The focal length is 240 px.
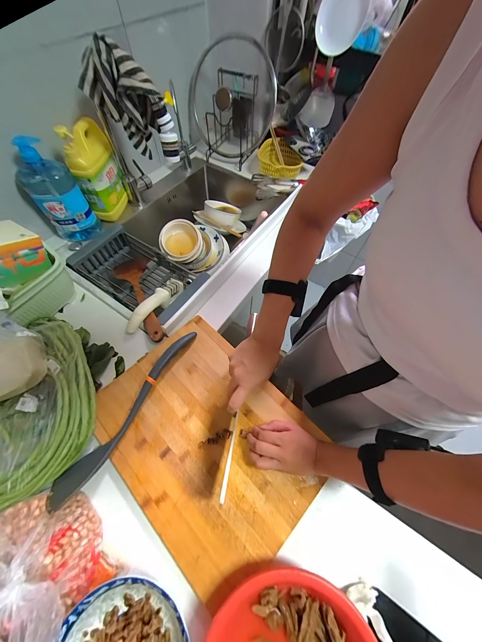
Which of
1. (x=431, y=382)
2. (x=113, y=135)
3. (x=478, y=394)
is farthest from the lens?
(x=113, y=135)

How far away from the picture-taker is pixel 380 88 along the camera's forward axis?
0.687ft

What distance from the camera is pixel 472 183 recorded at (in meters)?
0.161

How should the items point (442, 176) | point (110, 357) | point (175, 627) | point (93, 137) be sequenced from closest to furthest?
1. point (442, 176)
2. point (175, 627)
3. point (110, 357)
4. point (93, 137)

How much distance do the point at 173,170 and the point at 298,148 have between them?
44.7 centimetres

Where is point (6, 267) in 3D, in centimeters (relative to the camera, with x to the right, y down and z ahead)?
(-46.8, -10.8, 47.6)

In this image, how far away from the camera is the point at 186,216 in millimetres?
930

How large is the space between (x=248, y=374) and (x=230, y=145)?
0.984 m

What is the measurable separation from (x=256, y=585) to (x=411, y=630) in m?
0.236

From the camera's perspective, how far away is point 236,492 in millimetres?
405

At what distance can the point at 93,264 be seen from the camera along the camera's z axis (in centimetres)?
73.1

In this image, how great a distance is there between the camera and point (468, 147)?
0.519ft

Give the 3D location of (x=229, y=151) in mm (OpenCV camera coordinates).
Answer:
(-47, -685, 960)

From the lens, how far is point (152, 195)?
810 mm

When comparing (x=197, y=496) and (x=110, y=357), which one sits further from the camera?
(x=110, y=357)

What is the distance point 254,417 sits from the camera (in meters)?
0.464

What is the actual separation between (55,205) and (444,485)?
89.0cm

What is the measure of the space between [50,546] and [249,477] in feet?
0.992

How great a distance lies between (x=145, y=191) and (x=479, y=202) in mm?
853

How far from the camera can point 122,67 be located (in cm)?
45.8

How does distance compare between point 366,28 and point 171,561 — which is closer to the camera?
point 171,561

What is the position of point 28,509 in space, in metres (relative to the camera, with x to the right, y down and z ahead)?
(-0.323, 0.287, 0.362)

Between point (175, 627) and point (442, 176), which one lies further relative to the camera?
point (175, 627)
